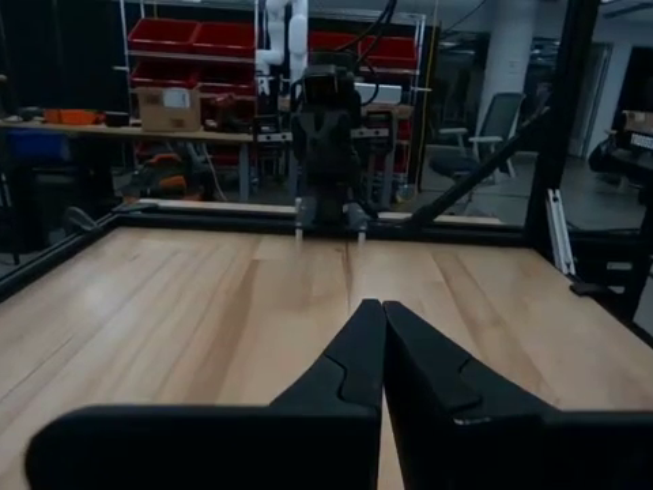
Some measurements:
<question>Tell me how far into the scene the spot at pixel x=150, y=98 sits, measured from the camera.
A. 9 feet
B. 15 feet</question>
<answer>A</answer>
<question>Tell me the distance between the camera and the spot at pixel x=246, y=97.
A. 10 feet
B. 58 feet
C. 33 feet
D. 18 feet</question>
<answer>A</answer>
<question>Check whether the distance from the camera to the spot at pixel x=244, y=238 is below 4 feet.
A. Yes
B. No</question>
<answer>A</answer>
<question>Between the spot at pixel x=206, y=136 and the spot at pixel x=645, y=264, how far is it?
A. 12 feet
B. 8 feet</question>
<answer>B</answer>
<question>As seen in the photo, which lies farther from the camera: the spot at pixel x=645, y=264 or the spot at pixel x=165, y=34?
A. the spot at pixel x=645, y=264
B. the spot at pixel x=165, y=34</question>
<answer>B</answer>
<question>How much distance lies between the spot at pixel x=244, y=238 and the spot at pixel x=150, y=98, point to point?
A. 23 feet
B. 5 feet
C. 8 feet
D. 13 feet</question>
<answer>C</answer>
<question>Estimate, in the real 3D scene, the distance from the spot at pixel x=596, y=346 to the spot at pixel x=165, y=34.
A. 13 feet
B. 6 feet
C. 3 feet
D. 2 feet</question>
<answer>A</answer>
